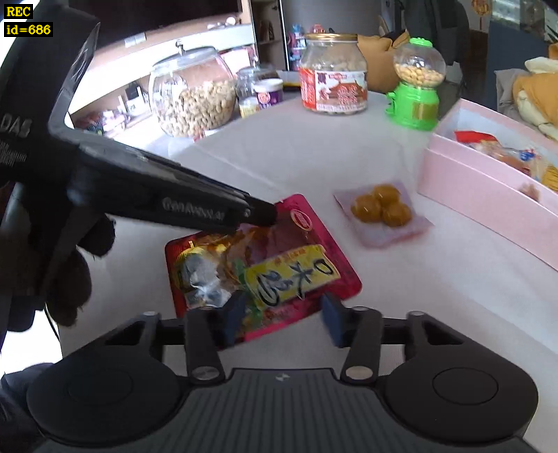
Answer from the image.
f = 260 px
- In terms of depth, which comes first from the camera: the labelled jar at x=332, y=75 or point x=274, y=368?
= point x=274, y=368
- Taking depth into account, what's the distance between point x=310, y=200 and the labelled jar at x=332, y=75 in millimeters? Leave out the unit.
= 242
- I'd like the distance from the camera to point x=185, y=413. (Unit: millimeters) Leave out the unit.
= 41
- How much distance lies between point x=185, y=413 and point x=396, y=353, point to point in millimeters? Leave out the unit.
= 129
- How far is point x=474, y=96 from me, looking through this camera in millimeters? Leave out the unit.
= 2040
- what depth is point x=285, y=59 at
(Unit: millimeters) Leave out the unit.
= 2341
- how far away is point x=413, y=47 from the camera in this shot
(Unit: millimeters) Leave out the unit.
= 278
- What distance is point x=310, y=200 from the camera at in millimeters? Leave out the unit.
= 241
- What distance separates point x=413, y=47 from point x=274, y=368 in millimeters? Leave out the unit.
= 432
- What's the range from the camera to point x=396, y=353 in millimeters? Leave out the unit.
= 130
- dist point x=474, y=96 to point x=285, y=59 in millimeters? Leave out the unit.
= 2188
